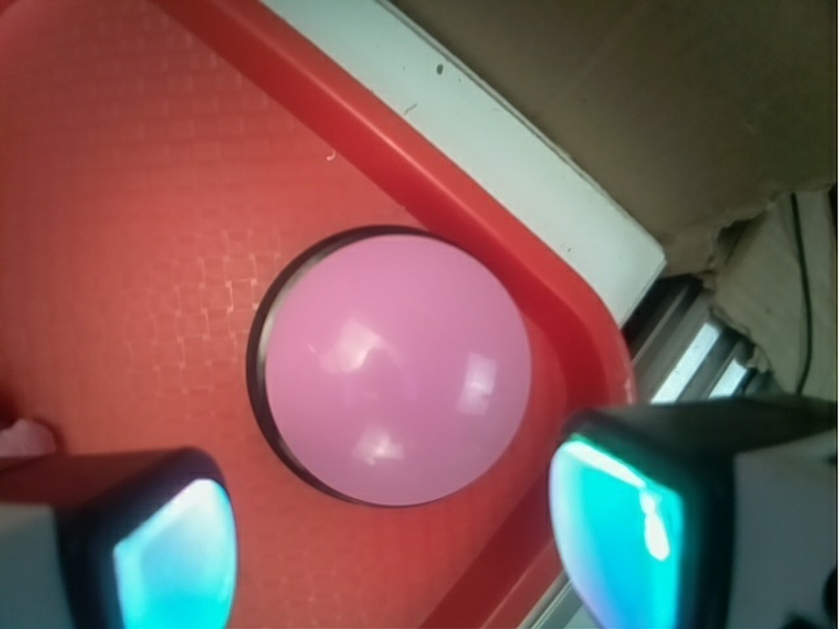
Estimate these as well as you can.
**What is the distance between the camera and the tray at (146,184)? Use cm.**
Estimated at 13.8 cm.

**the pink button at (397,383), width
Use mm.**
72 mm, roughly.

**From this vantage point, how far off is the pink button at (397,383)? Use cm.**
Its depth is about 11.0 cm.

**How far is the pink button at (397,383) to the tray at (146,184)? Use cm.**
10.7 cm or so.

